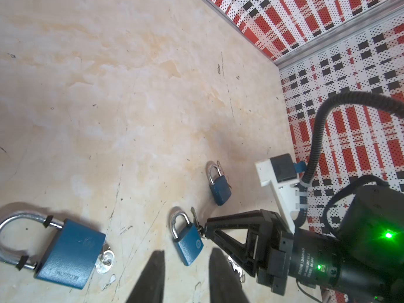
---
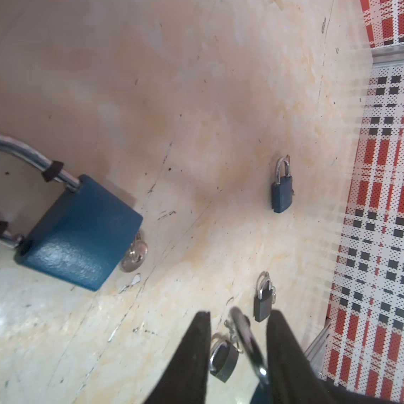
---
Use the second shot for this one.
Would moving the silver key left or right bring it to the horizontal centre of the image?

Right.

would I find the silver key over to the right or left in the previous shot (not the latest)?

Left.

